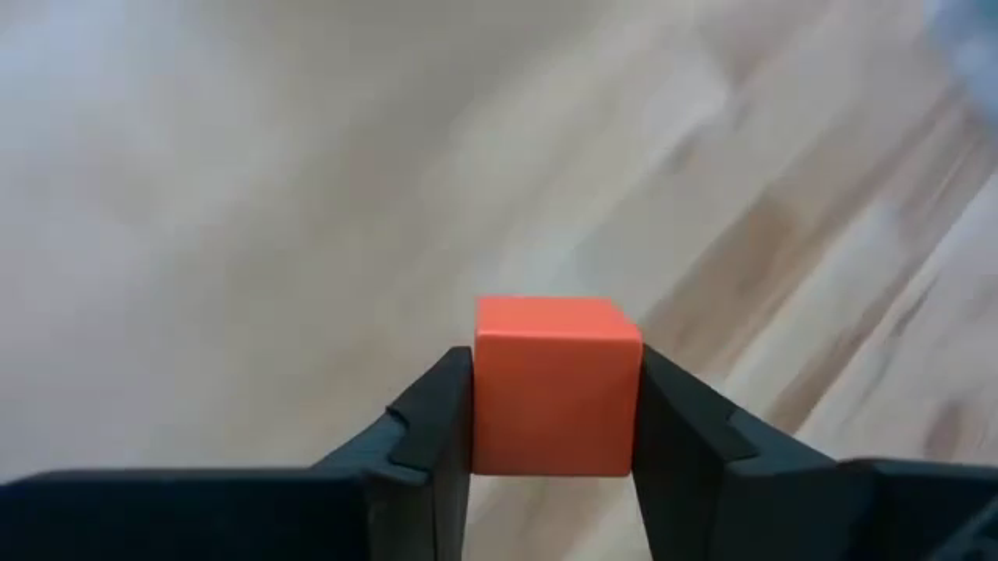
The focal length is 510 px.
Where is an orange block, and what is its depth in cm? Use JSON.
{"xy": [555, 343], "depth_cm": 8.9}
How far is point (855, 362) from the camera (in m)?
0.23
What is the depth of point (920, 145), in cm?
26.4
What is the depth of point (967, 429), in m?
0.25
